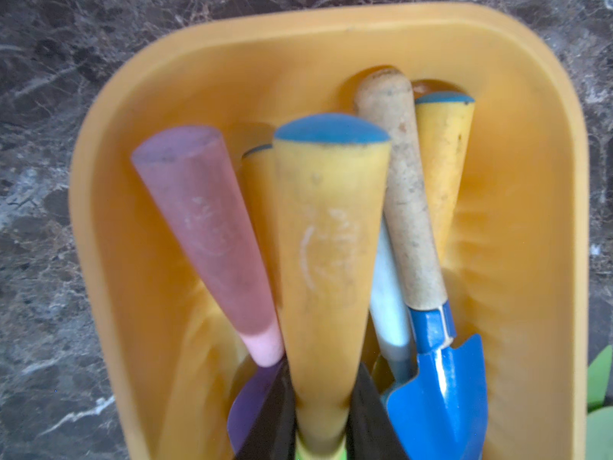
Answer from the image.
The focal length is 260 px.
Quick one: how much further out is the surface at [469, 376] than the surface at [200, 69]? Round it. -> 0.04 m
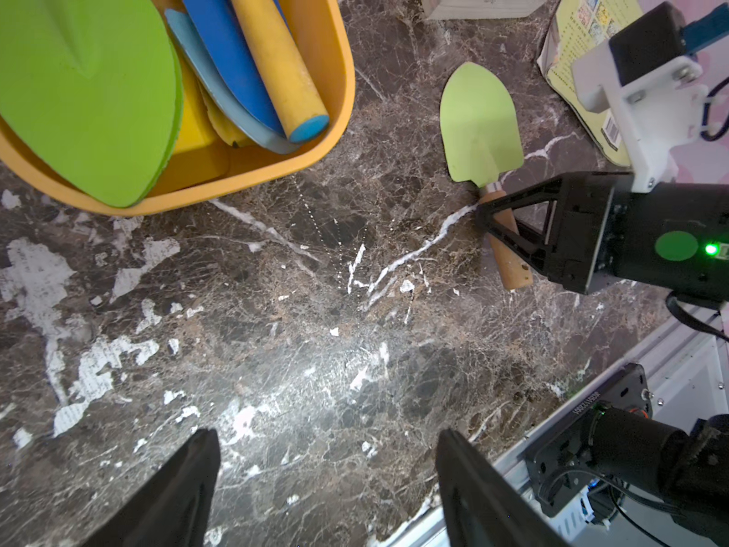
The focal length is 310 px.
Quick one: how much further out is the surface at [541, 348] than the surface at [107, 106]? Round it. -> 0.22 m
